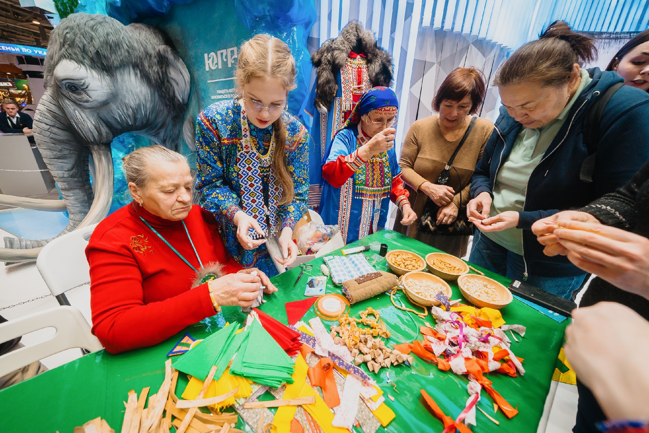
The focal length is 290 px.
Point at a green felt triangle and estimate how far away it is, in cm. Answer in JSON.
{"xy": [262, 359], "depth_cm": 71.3}
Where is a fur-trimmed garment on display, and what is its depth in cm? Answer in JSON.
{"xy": [339, 89], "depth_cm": 182.2}
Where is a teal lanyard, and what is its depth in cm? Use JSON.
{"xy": [174, 249], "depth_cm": 95.1}
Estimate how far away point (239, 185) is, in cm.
111.2
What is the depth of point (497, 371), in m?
0.760
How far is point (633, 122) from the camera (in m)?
0.829
